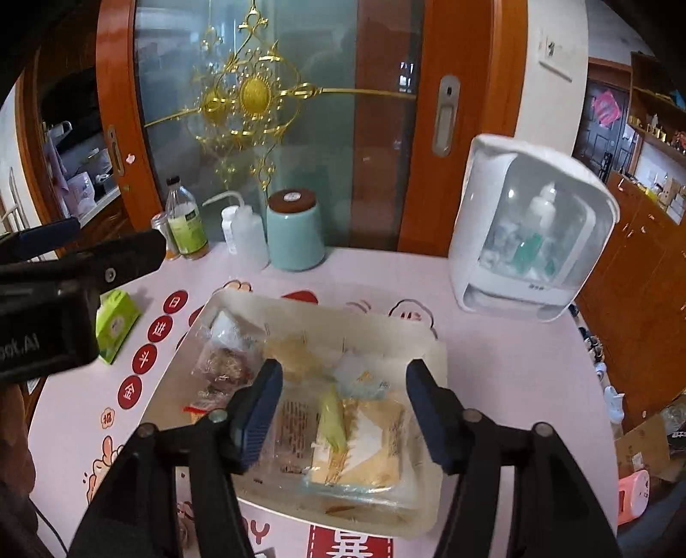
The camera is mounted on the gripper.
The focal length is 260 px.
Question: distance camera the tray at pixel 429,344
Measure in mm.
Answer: 324 mm

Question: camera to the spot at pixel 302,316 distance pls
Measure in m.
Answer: 0.345 m

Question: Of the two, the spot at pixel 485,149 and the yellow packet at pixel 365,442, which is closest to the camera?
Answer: The yellow packet at pixel 365,442

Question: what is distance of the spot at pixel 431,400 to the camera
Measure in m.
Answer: 0.086 m

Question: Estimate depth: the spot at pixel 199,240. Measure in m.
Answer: 0.510 m

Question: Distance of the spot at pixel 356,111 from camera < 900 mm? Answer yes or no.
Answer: Yes

